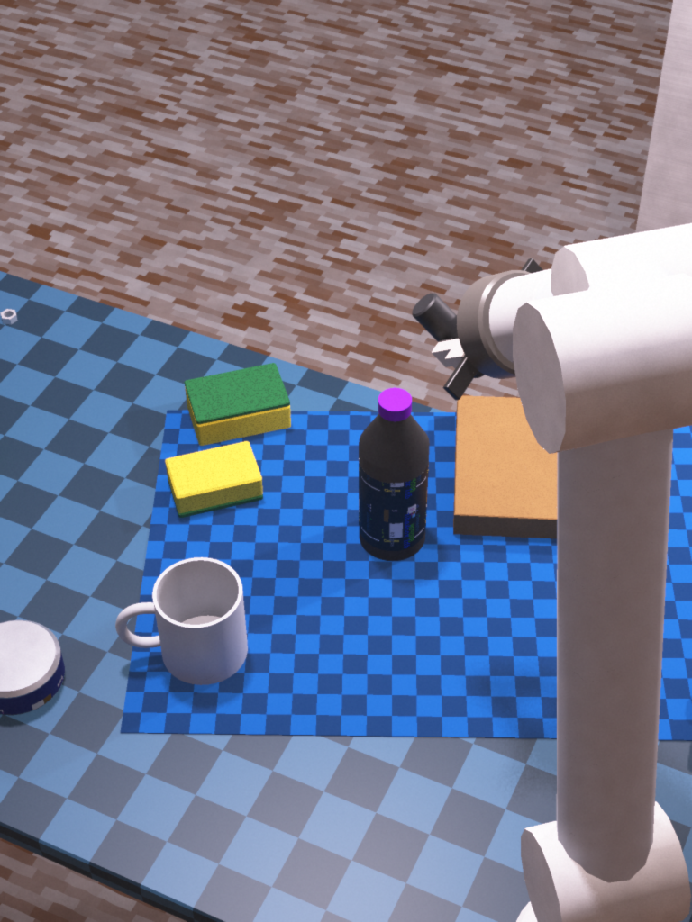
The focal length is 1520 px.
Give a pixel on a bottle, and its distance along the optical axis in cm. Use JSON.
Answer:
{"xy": [393, 480], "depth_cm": 138.4}

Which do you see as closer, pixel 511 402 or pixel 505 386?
pixel 511 402

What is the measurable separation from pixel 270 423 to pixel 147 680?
0.329m

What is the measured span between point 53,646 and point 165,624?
0.369 ft

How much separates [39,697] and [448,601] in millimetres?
385

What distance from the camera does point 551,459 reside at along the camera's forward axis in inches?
59.72

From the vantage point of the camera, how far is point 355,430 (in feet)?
5.213

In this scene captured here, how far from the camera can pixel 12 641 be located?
1.362 m

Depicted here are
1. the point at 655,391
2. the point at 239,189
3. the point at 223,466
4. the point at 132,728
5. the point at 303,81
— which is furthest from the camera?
the point at 303,81

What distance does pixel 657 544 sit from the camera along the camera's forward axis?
0.894 meters

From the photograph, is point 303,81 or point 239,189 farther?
point 303,81

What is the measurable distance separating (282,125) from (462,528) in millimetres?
1971

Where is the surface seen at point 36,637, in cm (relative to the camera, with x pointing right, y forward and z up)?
(-27.7, 136.6, -15.8)

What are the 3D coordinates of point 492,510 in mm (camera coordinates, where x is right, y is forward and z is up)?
(141, 1470, -48)

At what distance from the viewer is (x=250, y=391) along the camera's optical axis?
1576mm

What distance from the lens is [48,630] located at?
4.503 ft

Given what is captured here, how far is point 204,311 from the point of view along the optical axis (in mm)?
2855

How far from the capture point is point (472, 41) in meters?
3.496
